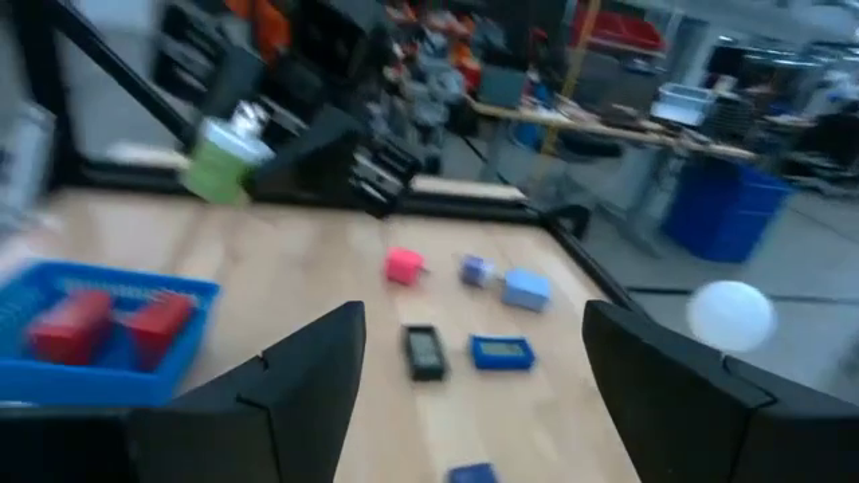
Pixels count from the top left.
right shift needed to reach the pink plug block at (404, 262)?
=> no
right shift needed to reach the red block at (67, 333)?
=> no
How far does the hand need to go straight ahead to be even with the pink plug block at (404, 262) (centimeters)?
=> 38.4cm
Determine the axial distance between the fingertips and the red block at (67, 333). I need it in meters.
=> 0.170m
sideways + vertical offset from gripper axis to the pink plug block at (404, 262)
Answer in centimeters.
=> 4.5cm left and 15.1cm down
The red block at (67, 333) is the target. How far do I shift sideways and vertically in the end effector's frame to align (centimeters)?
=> 27.4cm left and 11.5cm down
